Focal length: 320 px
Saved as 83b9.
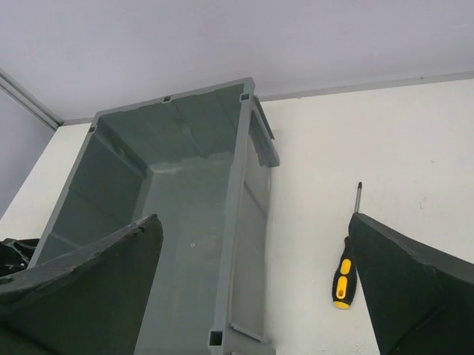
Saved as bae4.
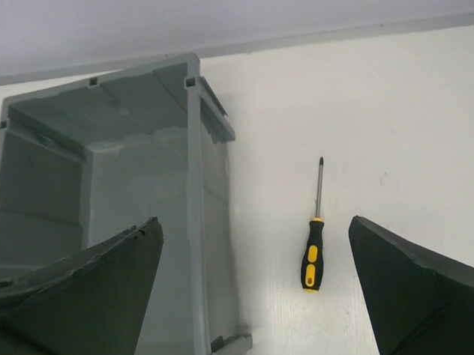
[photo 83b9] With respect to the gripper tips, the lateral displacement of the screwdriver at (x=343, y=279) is 111 millimetres right.
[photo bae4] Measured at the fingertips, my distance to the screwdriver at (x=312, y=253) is 310 millimetres.
